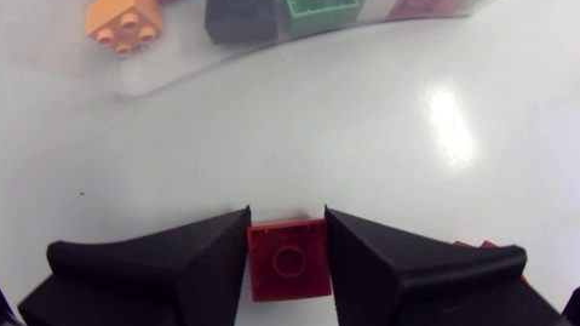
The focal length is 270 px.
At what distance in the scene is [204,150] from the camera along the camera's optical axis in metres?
0.13

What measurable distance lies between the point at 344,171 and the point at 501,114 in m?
0.11

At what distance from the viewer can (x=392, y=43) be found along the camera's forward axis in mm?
130

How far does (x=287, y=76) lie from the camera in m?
0.13

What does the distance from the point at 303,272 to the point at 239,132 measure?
69 millimetres

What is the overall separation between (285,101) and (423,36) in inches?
3.47

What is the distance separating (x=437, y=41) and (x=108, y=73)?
0.19 metres

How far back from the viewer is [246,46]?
4.85 inches

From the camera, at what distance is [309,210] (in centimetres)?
12.6

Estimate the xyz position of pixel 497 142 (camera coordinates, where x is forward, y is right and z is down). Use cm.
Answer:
(12.9, 12.2, -1.0)

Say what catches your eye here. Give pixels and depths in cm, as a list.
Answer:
- small red duplo brick [290, 258]: 10.2 cm
- container [153, 73]: 12.3 cm

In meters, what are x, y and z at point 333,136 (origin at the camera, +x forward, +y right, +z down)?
(0.127, 0.020, -0.012)

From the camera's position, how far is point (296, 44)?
0.13m

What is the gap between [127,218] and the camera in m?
0.12

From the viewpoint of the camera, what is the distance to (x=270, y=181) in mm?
126
